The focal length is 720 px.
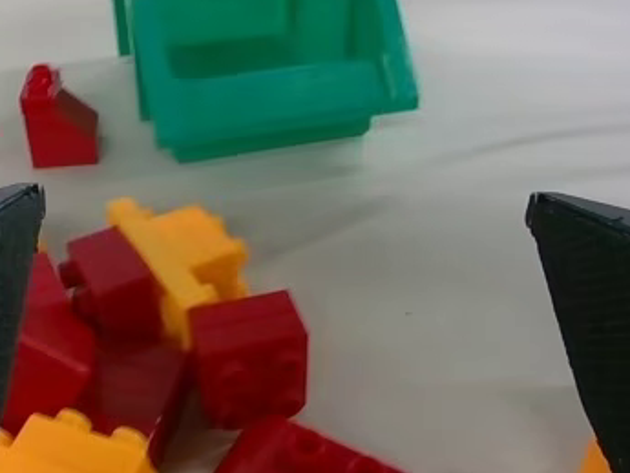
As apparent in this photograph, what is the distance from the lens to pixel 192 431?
0.673 ft

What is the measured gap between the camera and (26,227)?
0.300ft

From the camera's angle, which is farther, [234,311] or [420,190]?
[420,190]

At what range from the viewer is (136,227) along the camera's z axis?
0.769 ft

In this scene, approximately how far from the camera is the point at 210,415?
201 millimetres

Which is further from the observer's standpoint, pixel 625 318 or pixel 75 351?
pixel 75 351

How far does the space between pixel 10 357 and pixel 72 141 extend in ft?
0.806

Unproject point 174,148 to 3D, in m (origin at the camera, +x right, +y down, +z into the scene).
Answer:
(-0.063, -0.039, 0.317)

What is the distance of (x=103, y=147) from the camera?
332 millimetres

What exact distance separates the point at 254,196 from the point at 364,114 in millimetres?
57

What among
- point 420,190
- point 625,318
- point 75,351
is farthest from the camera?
point 420,190

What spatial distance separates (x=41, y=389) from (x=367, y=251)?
128mm

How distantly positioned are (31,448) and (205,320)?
58 mm

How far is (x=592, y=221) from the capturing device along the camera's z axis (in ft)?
0.303

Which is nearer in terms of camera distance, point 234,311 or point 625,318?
point 625,318

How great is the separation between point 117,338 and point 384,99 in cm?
15.0

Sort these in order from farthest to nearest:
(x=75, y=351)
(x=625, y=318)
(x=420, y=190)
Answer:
(x=420, y=190)
(x=75, y=351)
(x=625, y=318)

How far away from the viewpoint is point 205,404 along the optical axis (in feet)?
0.656

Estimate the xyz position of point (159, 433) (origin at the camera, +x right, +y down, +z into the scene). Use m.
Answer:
(-0.041, 0.051, 0.190)

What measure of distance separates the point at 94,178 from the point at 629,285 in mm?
266

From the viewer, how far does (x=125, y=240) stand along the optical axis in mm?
229

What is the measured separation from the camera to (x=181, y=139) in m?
0.290

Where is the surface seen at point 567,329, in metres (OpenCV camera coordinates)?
(0.032, 0.012, 0.098)
